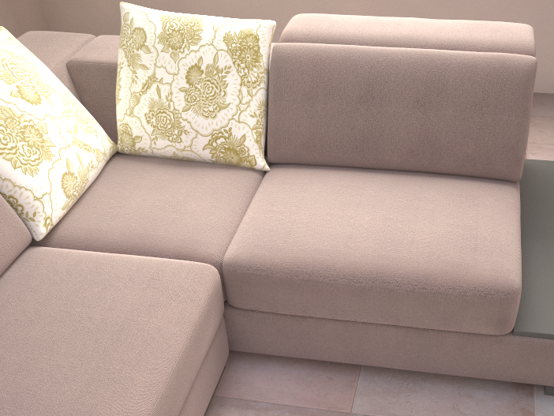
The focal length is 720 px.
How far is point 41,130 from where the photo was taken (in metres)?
2.10

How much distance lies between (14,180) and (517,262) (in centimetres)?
133

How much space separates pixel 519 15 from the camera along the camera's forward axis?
3.55 metres

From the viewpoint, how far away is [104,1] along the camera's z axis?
4.05 m

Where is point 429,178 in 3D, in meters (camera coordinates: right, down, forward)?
(0.46, -0.09, 2.20)

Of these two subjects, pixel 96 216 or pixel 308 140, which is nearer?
pixel 96 216

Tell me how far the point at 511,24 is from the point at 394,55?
0.43 meters

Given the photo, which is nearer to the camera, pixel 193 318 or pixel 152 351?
pixel 152 351

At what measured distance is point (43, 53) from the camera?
104 inches

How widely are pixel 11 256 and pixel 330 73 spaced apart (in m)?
1.05

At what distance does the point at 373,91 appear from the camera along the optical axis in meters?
2.22

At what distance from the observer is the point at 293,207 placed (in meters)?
2.09

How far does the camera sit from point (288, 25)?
245cm

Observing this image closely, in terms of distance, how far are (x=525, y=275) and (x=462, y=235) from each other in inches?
10.5

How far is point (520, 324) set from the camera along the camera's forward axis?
1.84 metres

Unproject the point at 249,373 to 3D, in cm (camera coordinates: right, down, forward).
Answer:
(-8, 48, 207)

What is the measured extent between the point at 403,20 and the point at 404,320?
1037mm

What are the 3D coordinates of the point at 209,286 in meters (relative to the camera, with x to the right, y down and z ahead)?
(-0.17, 0.20, 1.84)

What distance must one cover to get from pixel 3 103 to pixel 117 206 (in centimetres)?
38

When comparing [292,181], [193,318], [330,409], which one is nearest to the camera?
[193,318]

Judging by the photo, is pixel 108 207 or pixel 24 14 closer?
pixel 108 207

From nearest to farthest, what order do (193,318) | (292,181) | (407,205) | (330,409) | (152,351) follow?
1. (152,351)
2. (193,318)
3. (330,409)
4. (407,205)
5. (292,181)

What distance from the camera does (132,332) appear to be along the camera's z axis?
5.42 feet
